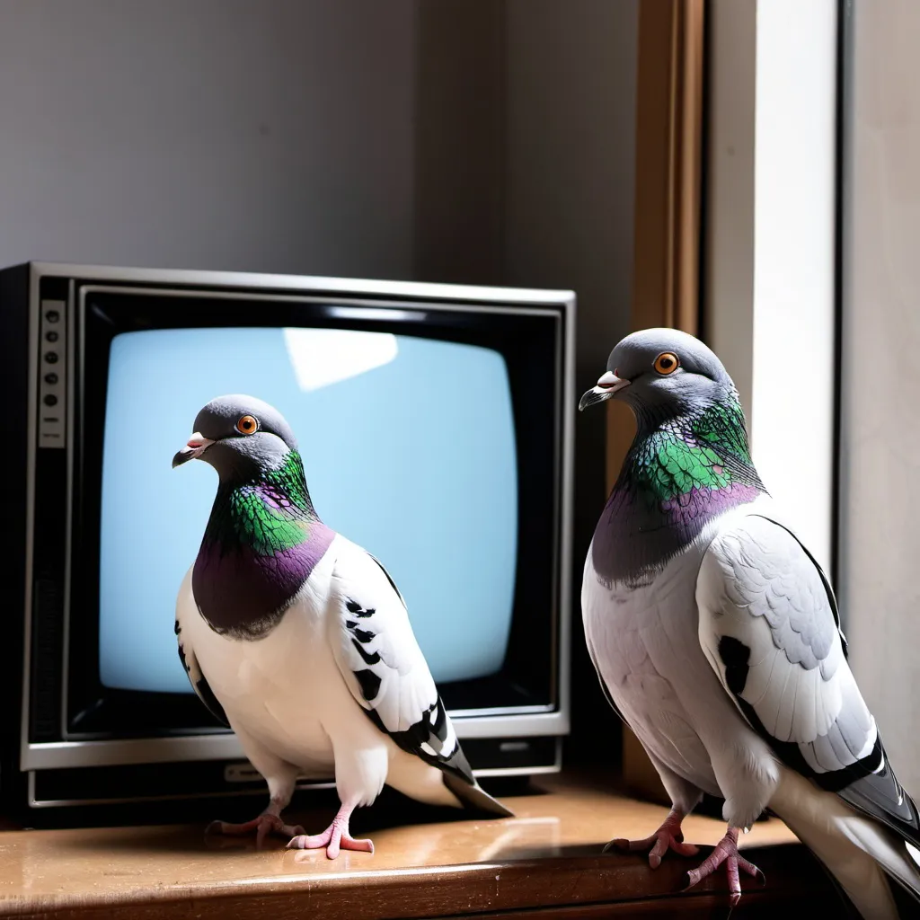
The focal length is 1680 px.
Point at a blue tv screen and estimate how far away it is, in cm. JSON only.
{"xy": [359, 474], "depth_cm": 117.1}
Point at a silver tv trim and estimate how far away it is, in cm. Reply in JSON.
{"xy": [314, 295], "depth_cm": 114.8}
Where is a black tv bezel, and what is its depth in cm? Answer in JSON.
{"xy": [402, 317], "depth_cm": 117.2}
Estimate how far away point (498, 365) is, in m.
1.21
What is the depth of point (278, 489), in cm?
101.2
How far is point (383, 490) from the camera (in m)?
1.18
